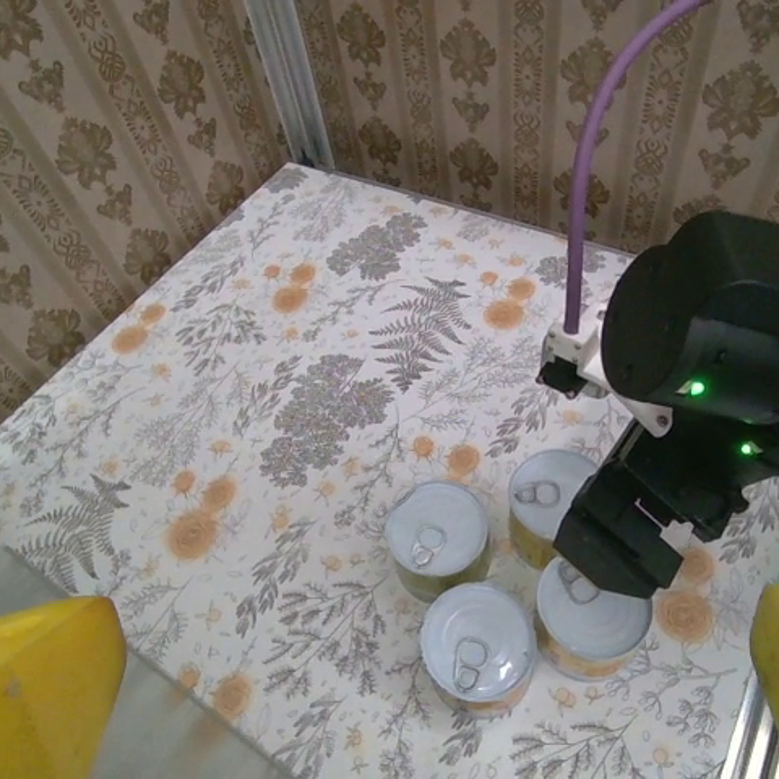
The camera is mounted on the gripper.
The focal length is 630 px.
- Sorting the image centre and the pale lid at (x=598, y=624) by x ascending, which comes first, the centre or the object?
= the centre
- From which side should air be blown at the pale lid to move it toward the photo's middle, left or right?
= right
